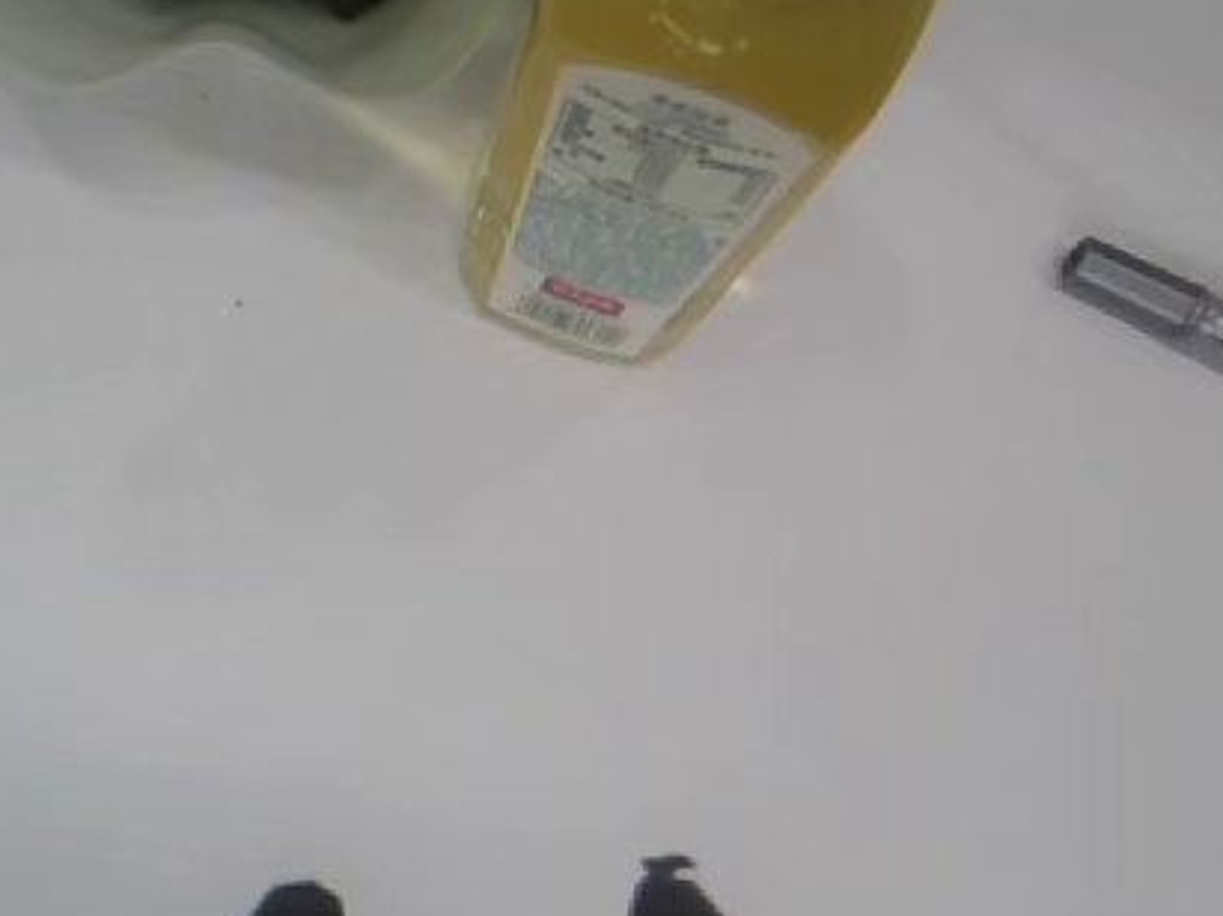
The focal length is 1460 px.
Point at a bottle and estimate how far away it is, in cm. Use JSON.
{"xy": [694, 117], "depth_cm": 22.9}
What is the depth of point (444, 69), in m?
0.300
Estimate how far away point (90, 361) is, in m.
0.332
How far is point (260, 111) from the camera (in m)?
0.344
